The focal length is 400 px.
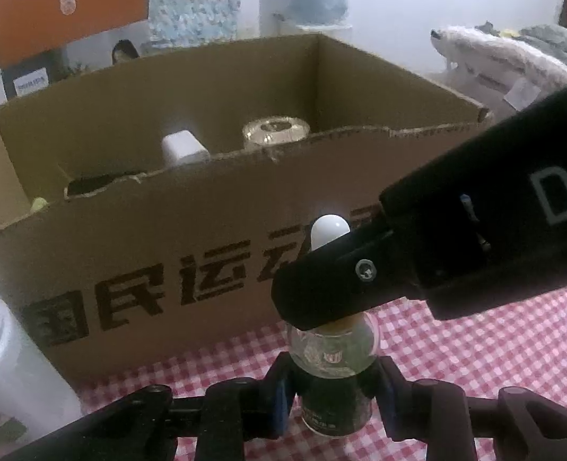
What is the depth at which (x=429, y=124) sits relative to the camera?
228 millimetres

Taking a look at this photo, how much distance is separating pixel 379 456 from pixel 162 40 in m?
1.777

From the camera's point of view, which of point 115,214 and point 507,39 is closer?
point 115,214

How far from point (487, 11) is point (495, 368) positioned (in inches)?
101.70

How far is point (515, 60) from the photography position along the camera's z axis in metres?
0.557

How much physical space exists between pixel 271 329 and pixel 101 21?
1.030 metres

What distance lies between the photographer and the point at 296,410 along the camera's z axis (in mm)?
175

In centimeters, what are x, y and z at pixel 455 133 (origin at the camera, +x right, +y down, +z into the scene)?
(8.1, -4.8, 17.4)

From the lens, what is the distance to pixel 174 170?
0.138 metres

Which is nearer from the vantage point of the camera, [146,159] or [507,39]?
[146,159]

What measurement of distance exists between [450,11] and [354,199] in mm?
2344

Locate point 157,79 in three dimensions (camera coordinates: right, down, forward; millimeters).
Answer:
(-109, -129, 311)

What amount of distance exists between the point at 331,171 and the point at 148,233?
0.256ft

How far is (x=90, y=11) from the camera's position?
0.846 meters

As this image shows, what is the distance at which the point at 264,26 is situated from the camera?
170.3 centimetres

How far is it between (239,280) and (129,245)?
57mm

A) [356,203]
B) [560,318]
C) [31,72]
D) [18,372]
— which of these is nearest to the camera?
[18,372]

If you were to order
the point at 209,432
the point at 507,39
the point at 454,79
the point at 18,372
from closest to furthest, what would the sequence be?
1. the point at 209,432
2. the point at 18,372
3. the point at 507,39
4. the point at 454,79

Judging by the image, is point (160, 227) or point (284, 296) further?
point (160, 227)

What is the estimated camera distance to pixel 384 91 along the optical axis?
26.4 centimetres

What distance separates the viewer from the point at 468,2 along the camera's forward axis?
1917 millimetres

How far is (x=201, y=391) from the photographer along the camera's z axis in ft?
0.614

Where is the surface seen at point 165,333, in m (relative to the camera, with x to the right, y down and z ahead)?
(-0.060, 0.050, 0.188)
